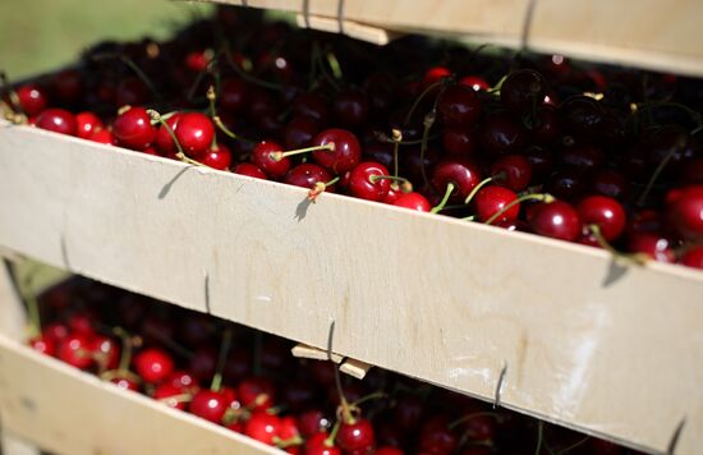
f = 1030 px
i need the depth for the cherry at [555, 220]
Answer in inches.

17.4

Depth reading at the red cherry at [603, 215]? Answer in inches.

17.4

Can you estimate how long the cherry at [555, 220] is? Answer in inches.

0.9

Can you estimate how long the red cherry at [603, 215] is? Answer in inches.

0.9

